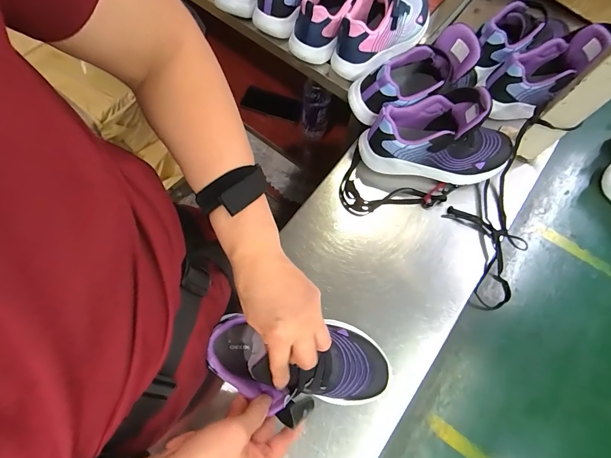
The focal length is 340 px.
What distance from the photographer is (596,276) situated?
516mm

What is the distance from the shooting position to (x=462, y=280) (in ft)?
1.59

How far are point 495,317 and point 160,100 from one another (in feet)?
1.70

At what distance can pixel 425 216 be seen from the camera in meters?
0.51

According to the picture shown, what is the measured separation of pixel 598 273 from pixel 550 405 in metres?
0.21

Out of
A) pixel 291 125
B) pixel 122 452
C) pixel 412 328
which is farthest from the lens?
pixel 291 125

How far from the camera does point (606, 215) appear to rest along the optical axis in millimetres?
569

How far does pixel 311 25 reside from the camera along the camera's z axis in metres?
0.50

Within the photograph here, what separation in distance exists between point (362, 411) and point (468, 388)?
0.16 m

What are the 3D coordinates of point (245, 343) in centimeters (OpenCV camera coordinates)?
(-7.3, 14.0, 40.9)

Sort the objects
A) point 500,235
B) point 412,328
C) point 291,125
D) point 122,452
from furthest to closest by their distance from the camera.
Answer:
point 291,125 → point 500,235 → point 412,328 → point 122,452

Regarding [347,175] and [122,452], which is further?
[347,175]

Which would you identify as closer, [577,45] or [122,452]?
[122,452]

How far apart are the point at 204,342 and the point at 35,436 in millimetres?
152

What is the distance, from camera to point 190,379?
320 mm

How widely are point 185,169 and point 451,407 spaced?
0.45 m

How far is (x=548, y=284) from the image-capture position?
0.52 m

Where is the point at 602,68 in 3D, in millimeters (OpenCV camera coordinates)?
(343, -185, 387)

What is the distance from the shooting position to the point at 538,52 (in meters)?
0.53

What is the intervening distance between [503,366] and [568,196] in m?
0.31

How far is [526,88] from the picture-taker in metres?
0.52

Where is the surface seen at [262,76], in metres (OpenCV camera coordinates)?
(-0.119, -0.425, 0.933)

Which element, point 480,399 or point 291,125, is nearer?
point 480,399
